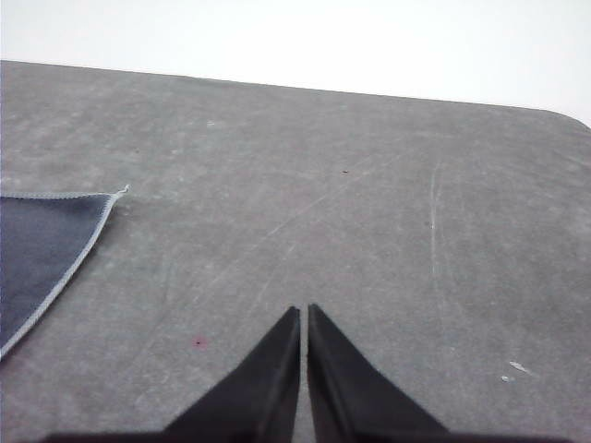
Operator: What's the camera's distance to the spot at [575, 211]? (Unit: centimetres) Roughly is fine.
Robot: I'd say 42 cm.
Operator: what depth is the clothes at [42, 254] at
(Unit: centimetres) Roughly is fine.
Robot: About 30 cm.
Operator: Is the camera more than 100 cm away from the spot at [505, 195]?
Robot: No
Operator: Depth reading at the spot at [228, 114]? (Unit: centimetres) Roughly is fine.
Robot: About 57 cm from the camera.
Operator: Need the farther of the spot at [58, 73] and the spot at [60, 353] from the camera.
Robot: The spot at [58, 73] is further away.
